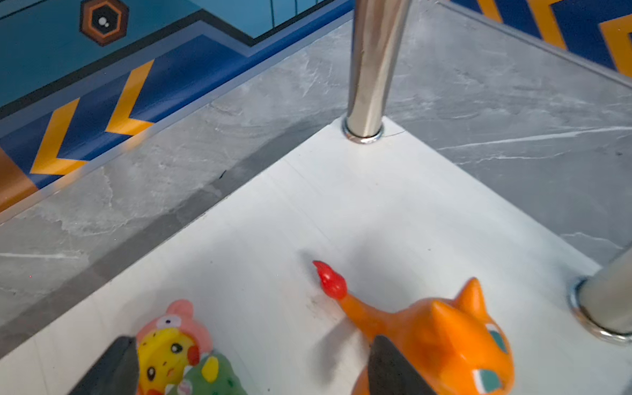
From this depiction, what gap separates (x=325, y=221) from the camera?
23.7cm

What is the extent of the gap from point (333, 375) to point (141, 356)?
0.093m

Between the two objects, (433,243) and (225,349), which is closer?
(225,349)

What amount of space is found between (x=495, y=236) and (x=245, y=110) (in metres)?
0.253

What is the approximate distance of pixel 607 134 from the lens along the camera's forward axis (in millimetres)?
369

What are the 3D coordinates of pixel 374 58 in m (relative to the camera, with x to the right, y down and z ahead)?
(0.034, -0.080, 0.222)

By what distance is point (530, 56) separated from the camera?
16.83 inches

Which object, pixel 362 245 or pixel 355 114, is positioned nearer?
pixel 362 245

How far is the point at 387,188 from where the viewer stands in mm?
252

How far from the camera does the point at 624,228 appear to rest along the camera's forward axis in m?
0.320

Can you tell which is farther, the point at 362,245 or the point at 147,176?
the point at 147,176

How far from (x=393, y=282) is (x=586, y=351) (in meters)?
0.088

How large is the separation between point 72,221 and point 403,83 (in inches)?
14.13

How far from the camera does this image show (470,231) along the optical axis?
23.8 cm

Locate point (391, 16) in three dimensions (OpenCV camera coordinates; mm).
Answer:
(40, -94, 199)

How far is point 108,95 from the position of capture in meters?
0.335

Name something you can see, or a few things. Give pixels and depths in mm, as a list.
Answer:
- orange figurine [446, 348]: 144 mm

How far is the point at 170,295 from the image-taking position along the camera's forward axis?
207mm
